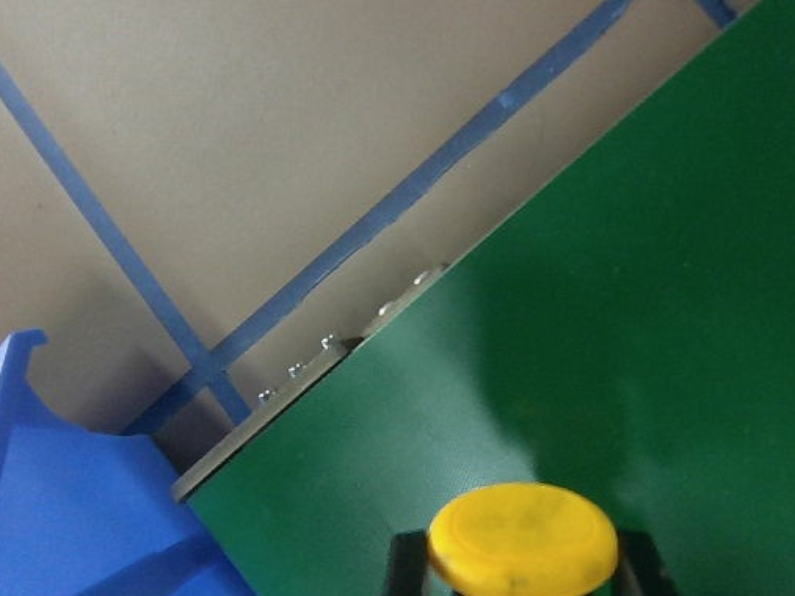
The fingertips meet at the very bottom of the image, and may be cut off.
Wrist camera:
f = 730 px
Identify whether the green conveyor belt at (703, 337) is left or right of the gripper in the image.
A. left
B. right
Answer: B. right
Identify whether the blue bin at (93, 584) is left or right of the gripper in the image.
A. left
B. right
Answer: A. left
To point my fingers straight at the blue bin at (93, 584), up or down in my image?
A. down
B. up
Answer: A. down
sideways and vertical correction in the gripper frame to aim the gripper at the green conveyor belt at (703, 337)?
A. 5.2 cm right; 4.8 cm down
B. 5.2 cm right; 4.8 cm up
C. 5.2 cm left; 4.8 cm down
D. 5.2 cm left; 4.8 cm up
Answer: B. 5.2 cm right; 4.8 cm up
